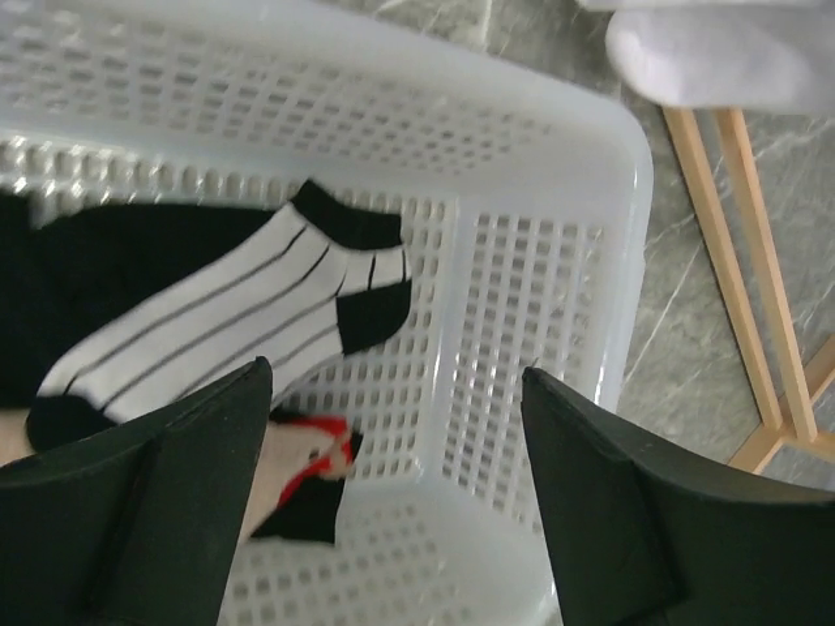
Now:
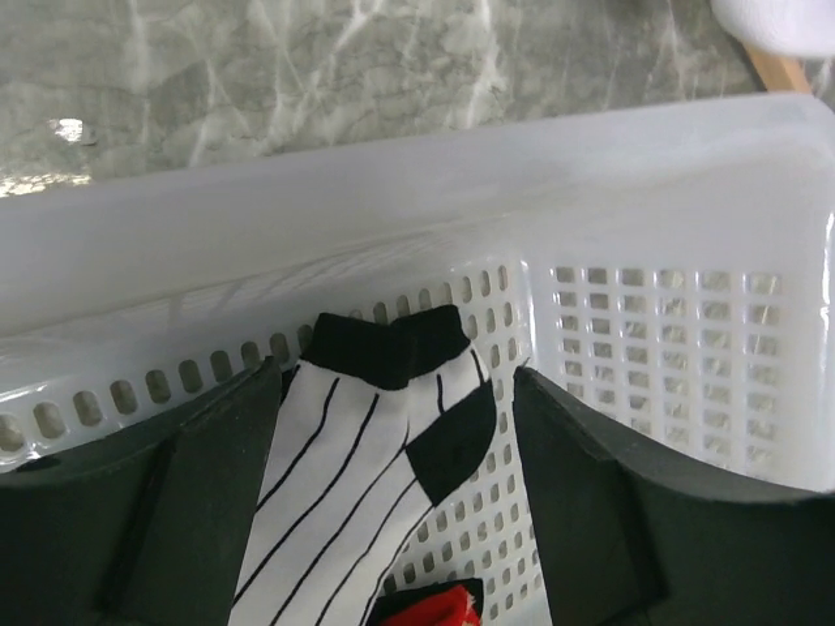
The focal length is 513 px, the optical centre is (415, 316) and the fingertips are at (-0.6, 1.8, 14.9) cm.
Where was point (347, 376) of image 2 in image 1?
[313, 225]
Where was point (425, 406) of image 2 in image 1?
[359, 274]
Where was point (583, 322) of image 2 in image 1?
[486, 258]
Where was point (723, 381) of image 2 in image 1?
[561, 304]
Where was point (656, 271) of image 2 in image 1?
[538, 222]
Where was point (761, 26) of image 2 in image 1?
[632, 70]
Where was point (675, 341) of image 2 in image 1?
[539, 273]
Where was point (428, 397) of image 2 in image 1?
[362, 268]
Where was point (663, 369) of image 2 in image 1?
[529, 295]
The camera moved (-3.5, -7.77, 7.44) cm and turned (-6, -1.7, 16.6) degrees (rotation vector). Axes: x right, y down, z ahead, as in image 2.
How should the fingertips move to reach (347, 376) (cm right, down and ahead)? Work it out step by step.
Match in image 1: (313, 225)
Lens distortion: small
Without the rotation = (313, 225) rotated by (6, 1.7, -16.6) degrees = (297, 201)
Parallax in y = 201 - 376 = -175 px
Pixels from centre = 201 - 316 = -115 px
Depth = (focal length * move down - pixels from centre * move ahead) / parallax = (513 * (-7.77) - (-115) * 7.44) / (-175) = (-3986.01 - (-855.6)) / (-175) = -3130.41 / (-175) = 17.9 cm
Right of the camera = (x - centre x) * depth / focal length = (347 - 415) * 17.9 / 513 = -2.4 cm
Down from the camera = (y - centre y) * depth / focal length = (376 - 316) * 17.9 / 513 = 2.1 cm
Offset = (right, down, depth) - fingertips = (-2.4, 2.1, 17.9) - (-0.6, 1.8, 14.9) = (-1.8, 0.3, 3.0) cm
Between the fingers? no
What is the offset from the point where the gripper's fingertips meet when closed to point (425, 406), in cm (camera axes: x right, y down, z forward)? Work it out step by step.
Match in image 1: (359, 274)
Lens distortion: small
Without the rotation = (359, 274) rotated by (6, 1.7, -16.6) degrees = (356, 236)
Parallax in y = 236 - 406 = -170 px
Pixels from centre = 236 - 316 = -80 px
Depth = (focal length * move down - pixels from centre * move ahead) / parallax = (513 * (-7.77) - (-80) * 7.44) / (-170) = (-3986.01 - (-595.2)) / (-170) = -3390.81 / (-170) = 19.9 cm
Right of the camera = (x - centre x) * depth / focal length = (425 - 415) * 19.9 / 513 = 0.4 cm
Down from the camera = (y - centre y) * depth / focal length = (406 - 316) * 19.9 / 513 = 3.5 cm
Offset = (right, down, depth) - fingertips = (0.4, 3.5, 19.9) - (-0.6, 1.8, 14.9) = (1.0, 1.7, 5.0) cm
Between the fingers? no
